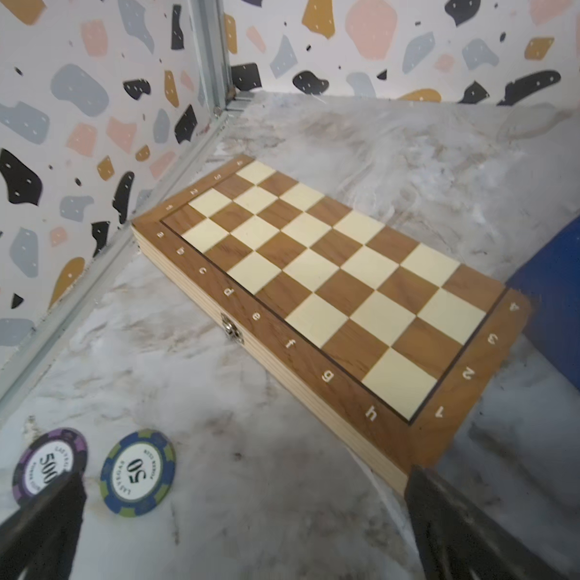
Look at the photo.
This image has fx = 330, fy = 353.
(1) Which way should you move, and how far in each direction, so you point directly at the folded wooden chessboard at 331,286 in inches? Answer in a sentence.
Solution: Lining up the fingers on the folded wooden chessboard means moving them 2.0 inches to the right and 0.3 inches up.
(2) Does the TCP fall short of the folded wooden chessboard after 2 inches along its heading?
Solution: yes
(3) Check whether the end effector's approach axis comes within 2 inches of the blue poker chip at 137,471.
Solution: no
(4) left or right of the gripper, the purple poker chip at 50,464? Answer in a sentence.
Solution: To reach the purple poker chip at 50,464, the hand has to go left.
(5) What's the along-axis gap between the gripper tips and the purple poker chip at 50,464 in inches? Answer in a sentence.
Solution: Looking down the gripper's axis, the fingertips are behind the purple poker chip at 50,464 by 2.4 inches.
(6) Measured only along the gripper's pointing direction, how far away from the fingertips is the blue poker chip at 137,471 in inches? Answer in a sentence.
Solution: In the gripper's forward direction, the gap from the tips to the blue poker chip at 137,471 measures 2.1 inches.
